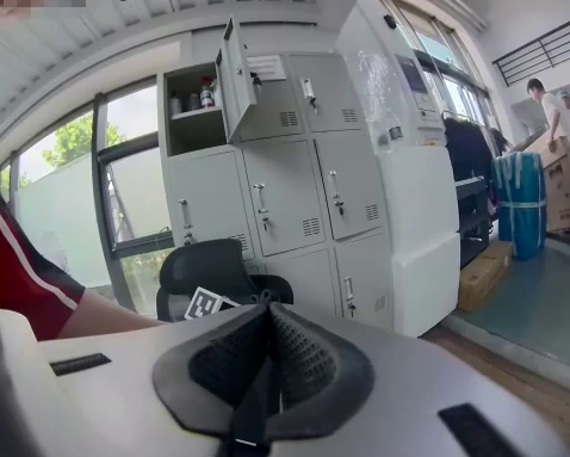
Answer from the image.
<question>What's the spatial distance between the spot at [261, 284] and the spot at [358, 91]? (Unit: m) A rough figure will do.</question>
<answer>Roughly 0.99m</answer>
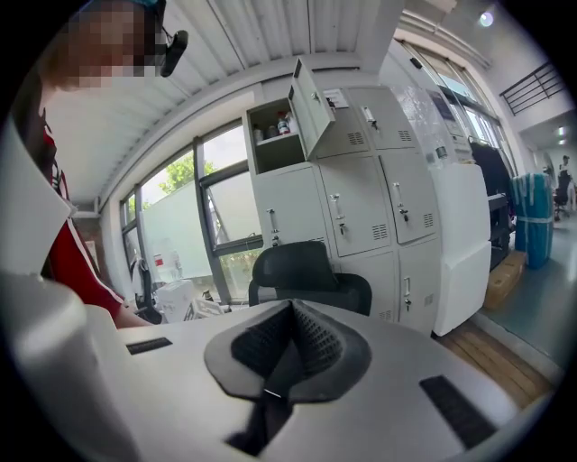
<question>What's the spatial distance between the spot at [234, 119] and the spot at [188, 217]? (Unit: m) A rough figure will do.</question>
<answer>Roughly 1.38m</answer>
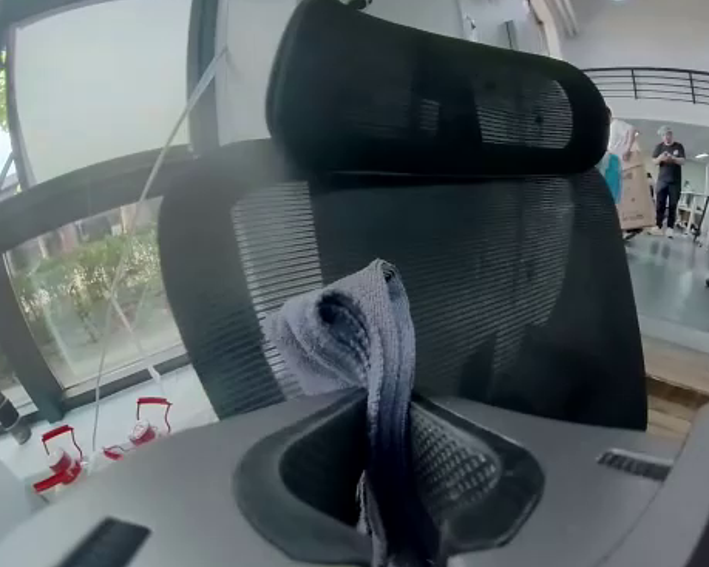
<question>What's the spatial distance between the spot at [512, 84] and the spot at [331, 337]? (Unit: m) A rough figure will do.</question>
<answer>Roughly 0.27m</answer>
